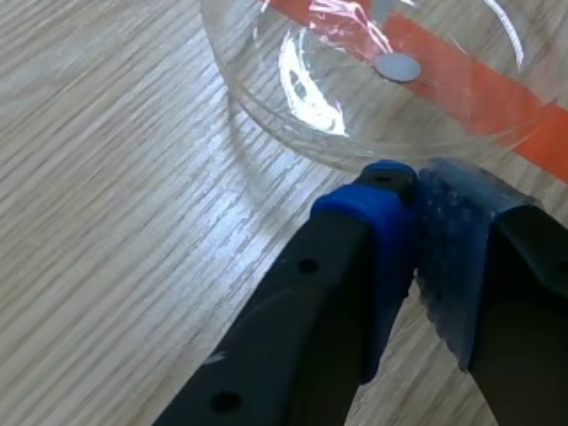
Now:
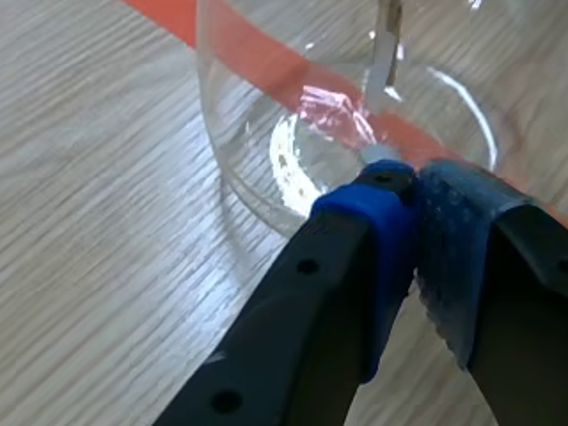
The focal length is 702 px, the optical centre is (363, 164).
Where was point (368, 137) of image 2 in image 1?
[383, 46]
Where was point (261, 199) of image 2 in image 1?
[274, 114]
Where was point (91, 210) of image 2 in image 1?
[91, 135]
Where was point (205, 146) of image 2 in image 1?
[209, 62]
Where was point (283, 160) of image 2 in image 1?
[293, 75]
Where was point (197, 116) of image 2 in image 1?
[200, 31]
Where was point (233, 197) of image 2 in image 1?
[242, 116]
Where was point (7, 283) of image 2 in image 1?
[8, 214]
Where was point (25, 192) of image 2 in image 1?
[21, 119]
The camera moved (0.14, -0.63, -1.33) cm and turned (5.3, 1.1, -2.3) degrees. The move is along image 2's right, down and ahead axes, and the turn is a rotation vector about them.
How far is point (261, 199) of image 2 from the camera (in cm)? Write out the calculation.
Match in image 1: (274, 114)
Lens distortion: small
With the camera's turn undone = (274, 114) rotated by (-5.3, -1.1, 2.3) degrees = (261, 175)
Parallax in y = 175 − 199 = -24 px
Pixels from centre = 175 − 164 = 11 px
Depth = (focal length × move down − pixels from centre × move ahead) ÷ parallax = (702 × (-0.63) − 11 × (-1.33)) ÷ (-24) = (-442.26 − (-14.63)) ÷ (-24) = -427.63 ÷ (-24) = 17.8 cm
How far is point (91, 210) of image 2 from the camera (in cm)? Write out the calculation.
Match in image 1: (91, 135)
Lens distortion: small
With the camera's turn undone = (91, 135) rotated by (-5.3, -1.1, 2.3) degrees = (76, 189)
Parallax in y = 189 − 210 = -21 px
Pixels from centre = 189 − 164 = 25 px
Depth = (focal length × move down − pixels from centre × move ahead) ÷ parallax = (702 × (-0.63) − 25 × (-1.33)) ÷ (-21) = (-442.26 − (-33.25)) ÷ (-21) = -409.01 ÷ (-21) = 19.5 cm
